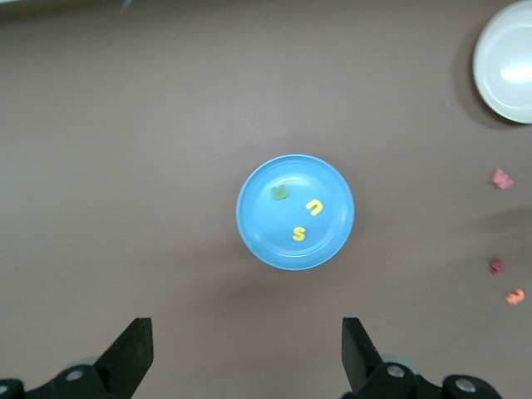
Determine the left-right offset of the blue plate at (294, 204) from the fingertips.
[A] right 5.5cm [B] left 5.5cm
[A]
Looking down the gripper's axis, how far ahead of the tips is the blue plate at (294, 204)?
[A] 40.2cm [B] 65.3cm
[A]
